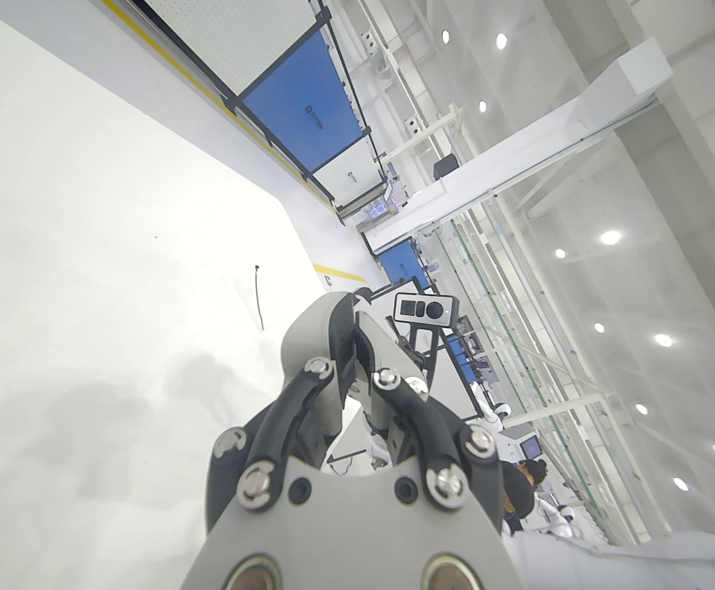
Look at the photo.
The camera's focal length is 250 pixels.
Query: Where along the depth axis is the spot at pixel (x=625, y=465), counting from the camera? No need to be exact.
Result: 12 ft
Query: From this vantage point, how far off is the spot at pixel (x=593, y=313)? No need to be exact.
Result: 11 ft
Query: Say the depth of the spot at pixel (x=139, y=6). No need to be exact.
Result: 4 ft
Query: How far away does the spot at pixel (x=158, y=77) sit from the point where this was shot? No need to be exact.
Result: 4 ft
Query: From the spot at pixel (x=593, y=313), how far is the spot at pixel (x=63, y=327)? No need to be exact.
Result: 16 ft
